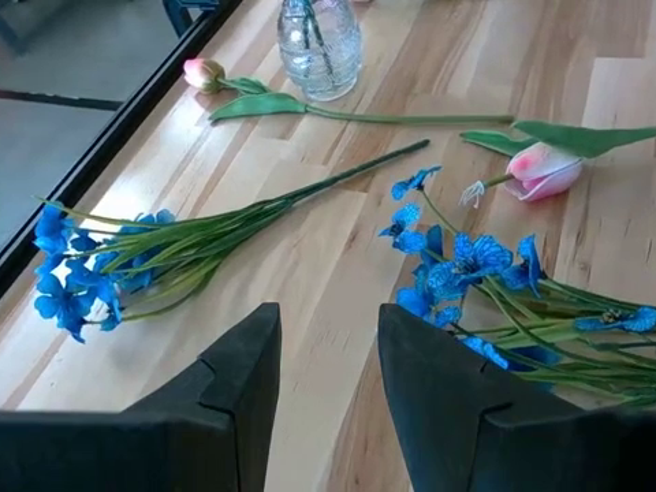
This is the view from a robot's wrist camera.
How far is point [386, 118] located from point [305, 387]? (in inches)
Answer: ~9.3 inches
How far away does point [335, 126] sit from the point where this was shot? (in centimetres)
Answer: ~39.3 centimetres
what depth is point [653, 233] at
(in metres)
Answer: ~0.276 metres
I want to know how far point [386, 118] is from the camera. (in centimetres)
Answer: ~38.3 centimetres
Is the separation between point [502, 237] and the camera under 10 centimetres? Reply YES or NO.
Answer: NO
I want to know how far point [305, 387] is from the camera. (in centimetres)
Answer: ~26.5 centimetres
